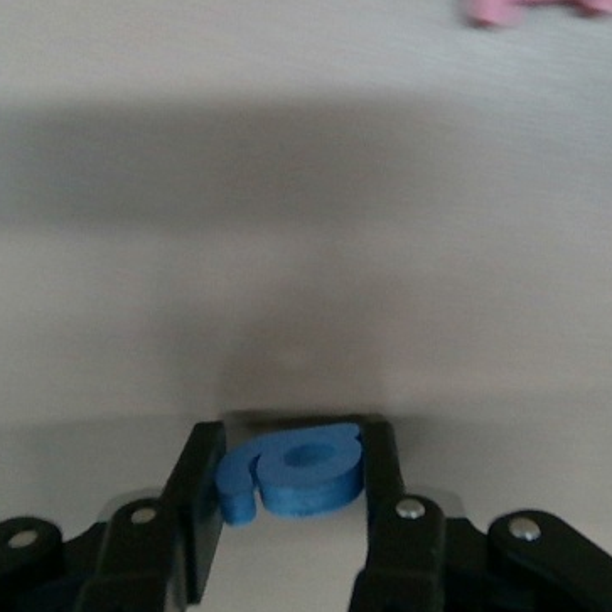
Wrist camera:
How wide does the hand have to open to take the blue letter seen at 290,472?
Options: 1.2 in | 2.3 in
1.2 in

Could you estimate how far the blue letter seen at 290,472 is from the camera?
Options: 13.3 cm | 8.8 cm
13.3 cm

